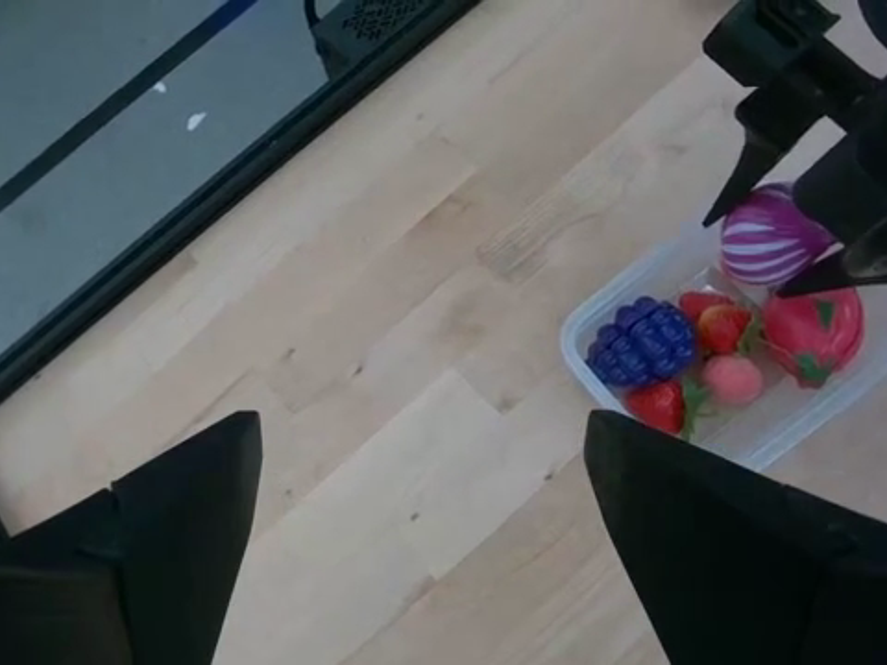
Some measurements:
If the red strawberry at (668, 403) moves right, does it get farther from the gripper?
1. Yes
2. No
Answer:
1
relative to the large red fruit at (815, 324), is the red strawberry at (668, 403) left or right in the picture?
1. left
2. right
Answer:
1
